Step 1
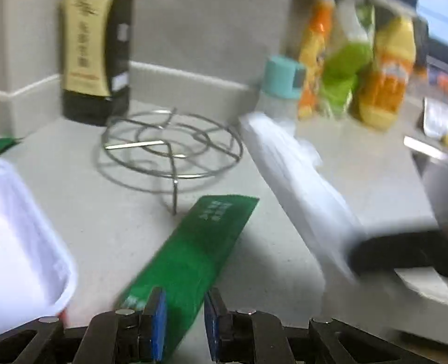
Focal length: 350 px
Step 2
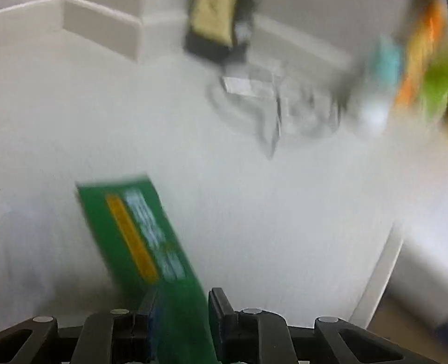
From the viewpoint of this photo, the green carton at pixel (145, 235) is 9.1 in away.
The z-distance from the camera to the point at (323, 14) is 18.1 in.
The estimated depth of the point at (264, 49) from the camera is 19.4 in.
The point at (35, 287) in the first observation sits 8.3 in from the camera.
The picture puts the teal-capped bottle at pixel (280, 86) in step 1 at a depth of 15.4 in.
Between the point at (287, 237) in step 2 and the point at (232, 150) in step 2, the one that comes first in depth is the point at (287, 237) in step 2.
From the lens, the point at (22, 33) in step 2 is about 17.4 in away.
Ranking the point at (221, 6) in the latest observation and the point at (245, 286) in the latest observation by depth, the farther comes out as the point at (221, 6) in the latest observation.
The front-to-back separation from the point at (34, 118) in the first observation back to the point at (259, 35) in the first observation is 2.5 in.
